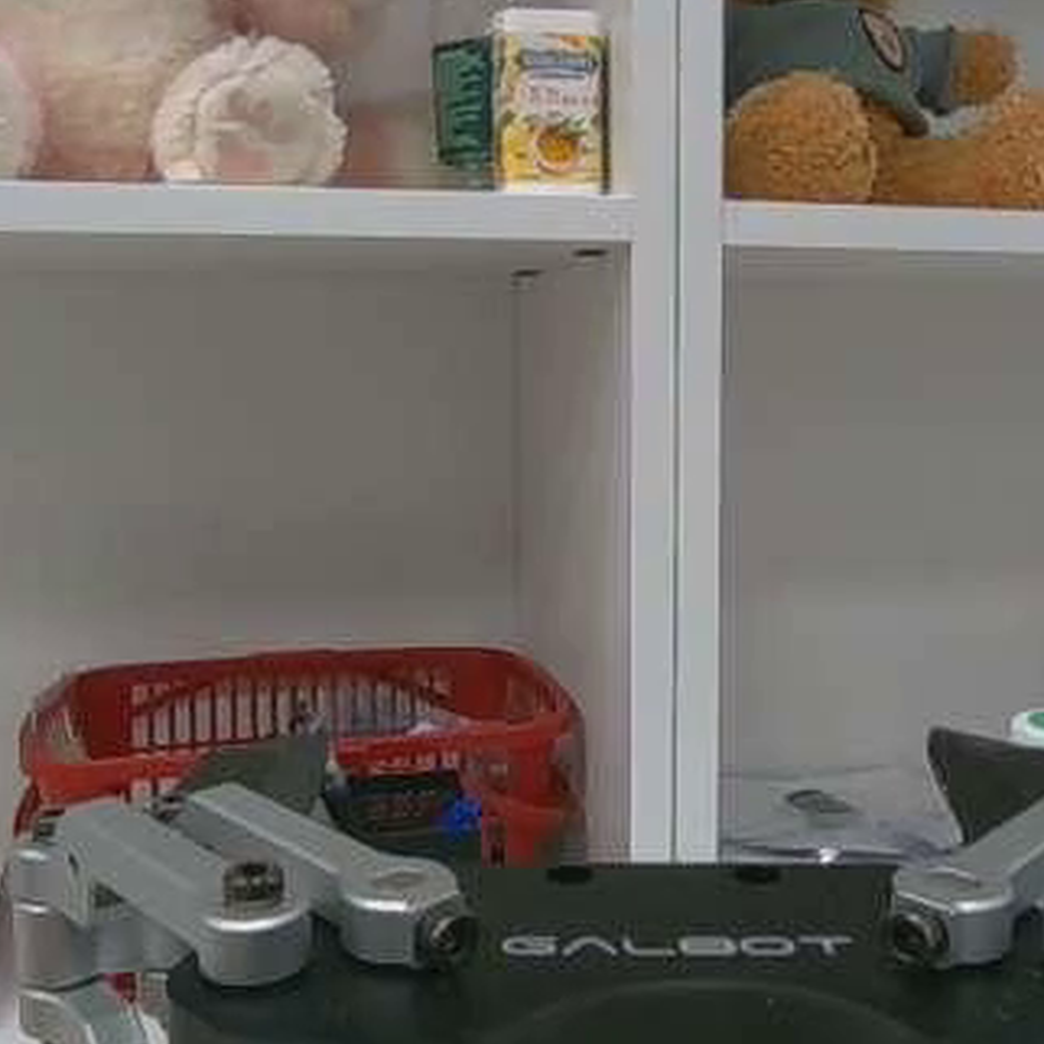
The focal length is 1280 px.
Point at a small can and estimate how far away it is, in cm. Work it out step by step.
Position in the image: (554, 47)
Endpoints: (495, 100), (603, 100)
Apparent size = 603 - 495 = 108 px
Physical size ≈ 4.4 cm
Depth = focal length × physical size / apparent size = 1280 × 4.4 / 108 = 52.1 cm
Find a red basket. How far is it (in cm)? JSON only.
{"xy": [125, 730], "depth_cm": 67.7}
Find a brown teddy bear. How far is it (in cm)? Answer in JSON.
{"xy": [840, 92], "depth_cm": 54.0}
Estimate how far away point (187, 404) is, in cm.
69.6
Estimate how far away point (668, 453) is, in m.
0.515
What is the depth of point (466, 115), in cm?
60.1
